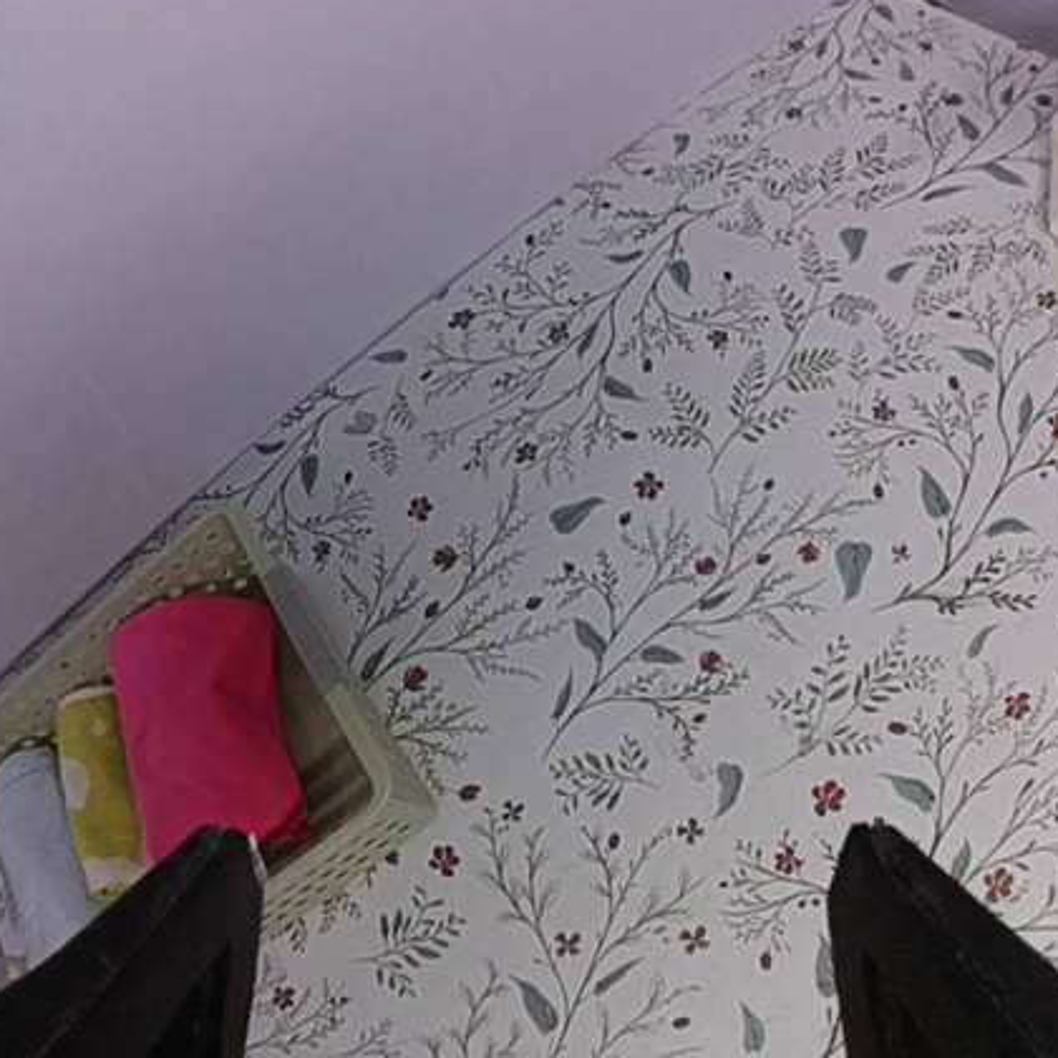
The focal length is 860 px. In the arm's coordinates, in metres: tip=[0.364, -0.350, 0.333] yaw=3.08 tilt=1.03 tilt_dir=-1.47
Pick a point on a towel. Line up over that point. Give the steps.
Towel: at (104, 819)
Going straight down, the gripper lands at: (732, 902)
Gap right in the image ≈ -0.340 m
Gap up in the image ≈ 0.032 m
Image right, in the arm's axes = (cos(yaw), sin(yaw)) = (cos(3.08), sin(3.08)) = (-0.998, 0.062)
Image up, in the arm's axes = (-sin(yaw), cos(yaw)) = (-0.062, -0.998)
Move = gap right × image right + gap up × image up = -0.340 × (-0.998, 0.062) + 0.032 × (-0.062, -0.998) = (0.337, -0.053) m
New position = tip + move = (0.364, -0.350) + (0.337, -0.053) = (0.701, -0.403) m
Length of the move = √(0.337² + (-0.053)²) = 0.341 m
Already lined up (within 0.02 m)? 0.341 ≥ 0.02, so no
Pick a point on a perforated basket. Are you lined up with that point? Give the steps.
Perforated basket: at (379, 779)
Going straight down, the gripper lands at: (732, 902)
Gap right in the image ≈ -0.146 m
Gap up in the image ≈ 0.057 m
Image right, in the arm's axes = (cos(yaw), sin(yaw)) = (cos(3.08), sin(3.08)) = (-0.998, 0.062)
Image up, in the arm's axes = (-sin(yaw), cos(yaw)) = (-0.062, -0.998)
Move = gap right × image right + gap up × image up = -0.146 × (-0.998, 0.062) + 0.057 × (-0.062, -0.998) = (0.142, -0.066) m
New position = tip + move = (0.364, -0.350) + (0.142, -0.066) = (0.506, -0.416) m
Length of the move = √(0.142² + (-0.066)²) = 0.157 m
Lined up (within 0.02 m)? 0.157 ≥ 0.02, so no
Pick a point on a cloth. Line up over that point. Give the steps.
Cloth: at (192, 661)
Going straight down, the gripper lands at: (732, 902)
Gap right in the image ≈ -0.276 m
Gap up in the image ≈ 0.125 m
Image right, in the arm's axes = (cos(yaw), sin(yaw)) = (cos(3.08), sin(3.08)) = (-0.998, 0.062)
Image up, in the arm's axes = (-sin(yaw), cos(yaw)) = (-0.062, -0.998)
Move = gap right × image right + gap up × image up = -0.276 × (-0.998, 0.062) + 0.125 × (-0.062, -0.998) = (0.268, -0.142) m
New position = tip + move = (0.364, -0.350) + (0.268, -0.142) = (0.632, -0.492) m
Length of the move = √(0.268² + (-0.142)²) = 0.303 m
Already lined up (within 0.02 m)? 0.303 ≥ 0.02, so no
